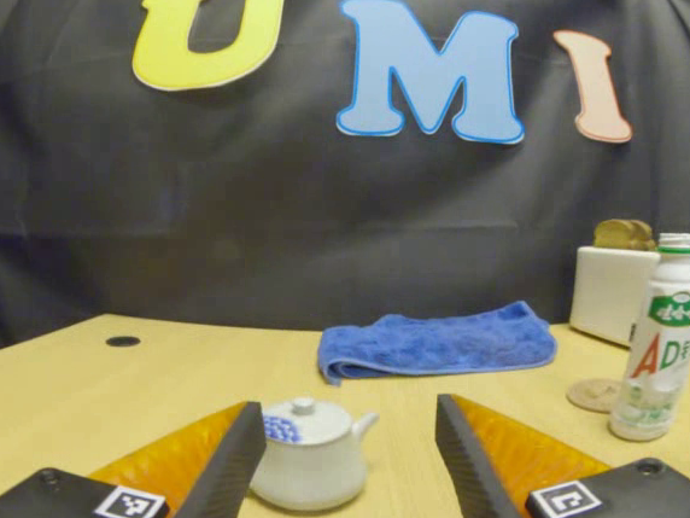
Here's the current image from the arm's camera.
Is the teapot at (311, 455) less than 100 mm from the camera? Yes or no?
No.

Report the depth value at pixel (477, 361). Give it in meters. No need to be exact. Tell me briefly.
The z-distance from the camera to pixel (477, 361) is 0.49 m.

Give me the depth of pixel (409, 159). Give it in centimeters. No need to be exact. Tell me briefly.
Along the camera's viewing axis, pixel (409, 159) is 65 cm out.

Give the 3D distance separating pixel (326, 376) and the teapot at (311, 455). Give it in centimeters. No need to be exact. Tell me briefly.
The segment joining pixel (326, 376) and the teapot at (311, 455) has a length of 26 cm.

